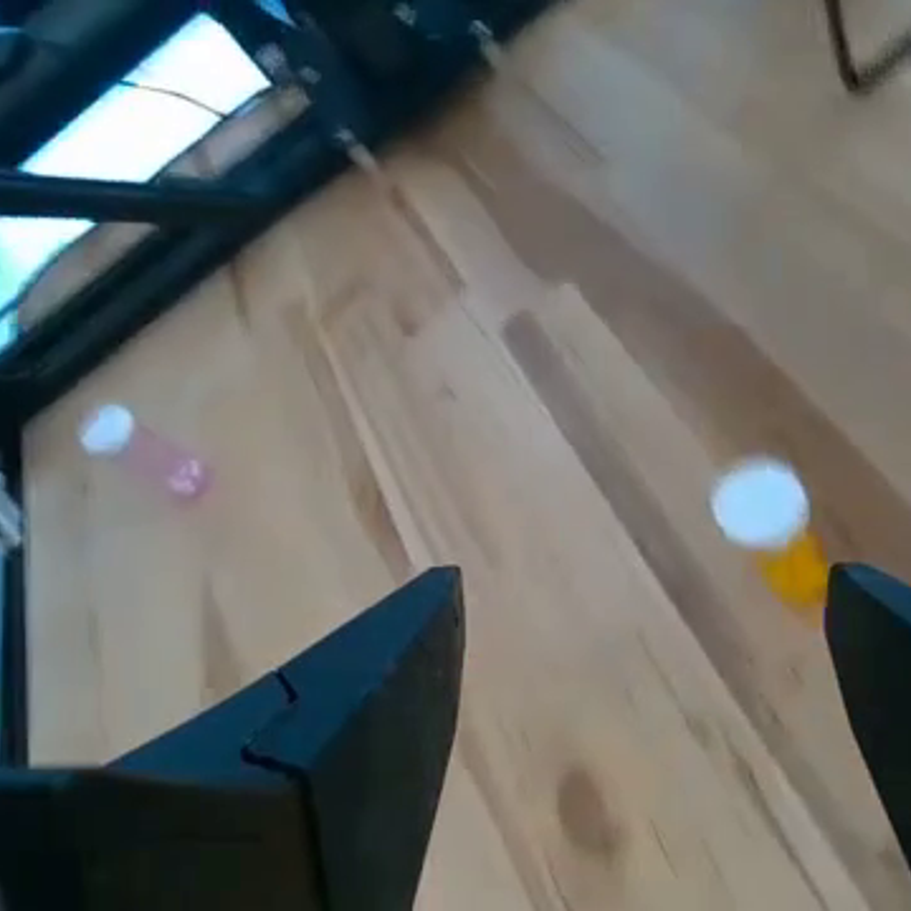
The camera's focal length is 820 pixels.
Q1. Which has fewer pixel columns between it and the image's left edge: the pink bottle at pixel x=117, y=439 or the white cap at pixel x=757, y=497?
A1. the pink bottle

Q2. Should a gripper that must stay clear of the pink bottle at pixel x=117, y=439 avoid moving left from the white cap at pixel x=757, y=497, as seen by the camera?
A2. yes

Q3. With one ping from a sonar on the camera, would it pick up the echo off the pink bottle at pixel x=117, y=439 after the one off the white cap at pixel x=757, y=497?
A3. yes

